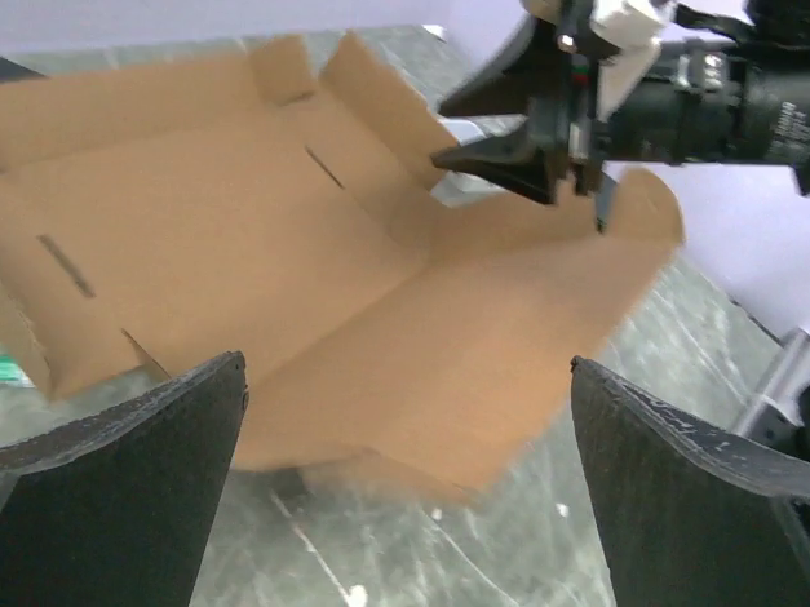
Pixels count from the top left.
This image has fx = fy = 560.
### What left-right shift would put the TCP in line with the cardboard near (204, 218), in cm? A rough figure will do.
left 19

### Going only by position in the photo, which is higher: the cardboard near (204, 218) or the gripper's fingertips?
the cardboard near (204, 218)

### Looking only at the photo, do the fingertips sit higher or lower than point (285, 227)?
lower

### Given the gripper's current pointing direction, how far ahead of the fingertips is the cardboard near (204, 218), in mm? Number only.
273

